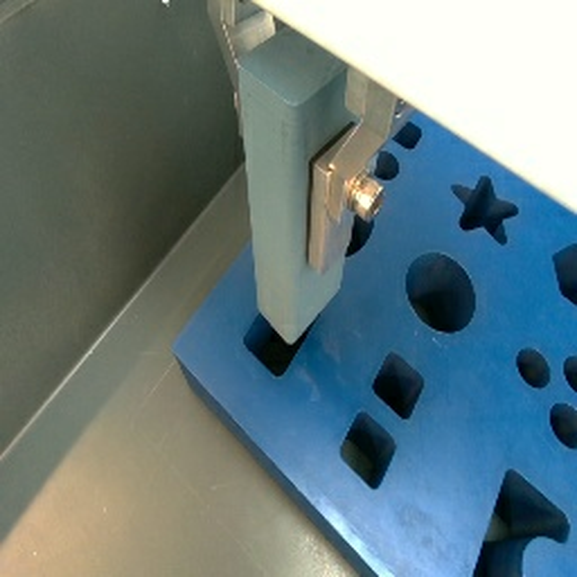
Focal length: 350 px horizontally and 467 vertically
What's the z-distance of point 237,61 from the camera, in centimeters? 10.5
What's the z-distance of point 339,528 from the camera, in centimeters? 16.6
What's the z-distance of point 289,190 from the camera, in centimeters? 11.7
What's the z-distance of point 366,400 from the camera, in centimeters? 19.0
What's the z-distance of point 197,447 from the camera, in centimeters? 22.7
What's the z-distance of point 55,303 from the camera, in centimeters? 22.4
